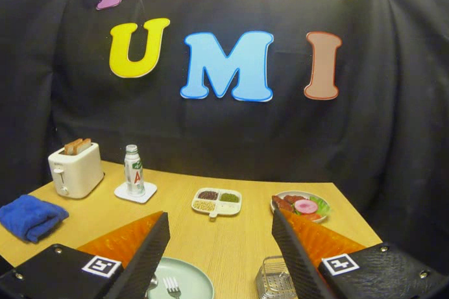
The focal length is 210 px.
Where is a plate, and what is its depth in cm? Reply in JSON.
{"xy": [194, 281], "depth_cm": 32.7}
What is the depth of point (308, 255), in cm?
8.1
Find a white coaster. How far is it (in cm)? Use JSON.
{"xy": [122, 192], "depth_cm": 71.1}
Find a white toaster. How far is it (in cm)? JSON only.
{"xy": [75, 169], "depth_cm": 60.1}
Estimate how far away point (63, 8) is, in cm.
90.0
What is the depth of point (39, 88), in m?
0.96
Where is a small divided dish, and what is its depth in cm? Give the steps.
Position in the image: (214, 202)
Endpoints: (191, 201), (240, 206)
Size in the image = sqrt((240 - 191)^2 + (206 - 201)^2) = 49 px
Actual size ≈ 16.5 cm
Distance from the camera = focal length * actual size / size in the image = 210 * 16.5 / 49 = 70.7 cm
